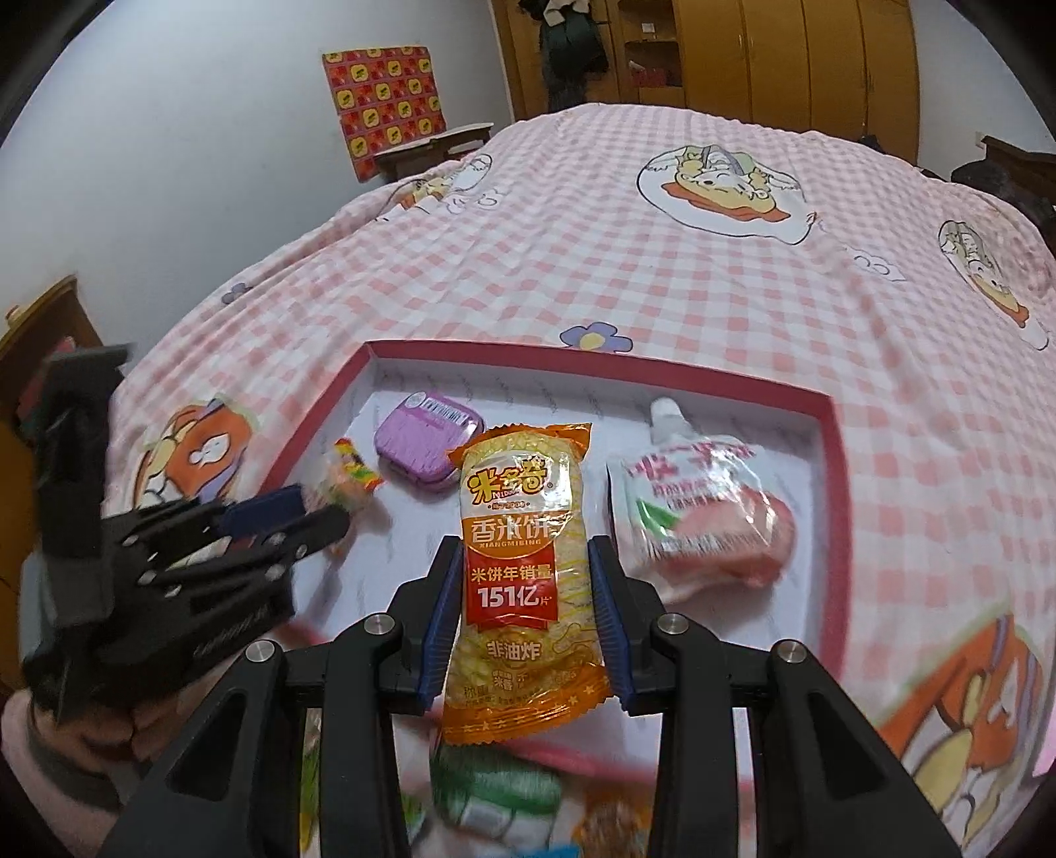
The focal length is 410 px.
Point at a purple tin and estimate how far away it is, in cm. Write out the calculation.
Position in the image: (423, 443)
Endpoints: (405, 477), (448, 398)
Apparent span = sqrt((448 - 405)^2 + (477 - 398)^2) = 90 px
Actual span: about 4.8 cm
Distance = focal length * actual span / apparent span = 410 * 4.8 / 90 = 21.9 cm
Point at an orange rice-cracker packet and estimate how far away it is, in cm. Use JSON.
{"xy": [522, 568], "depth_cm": 10.6}
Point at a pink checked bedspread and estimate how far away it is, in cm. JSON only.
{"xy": [660, 264], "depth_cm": 33.7}
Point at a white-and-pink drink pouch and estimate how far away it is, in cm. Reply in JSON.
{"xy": [700, 502], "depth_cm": 14.4}
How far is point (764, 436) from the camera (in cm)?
18.4
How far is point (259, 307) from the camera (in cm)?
40.0
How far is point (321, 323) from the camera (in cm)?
34.5
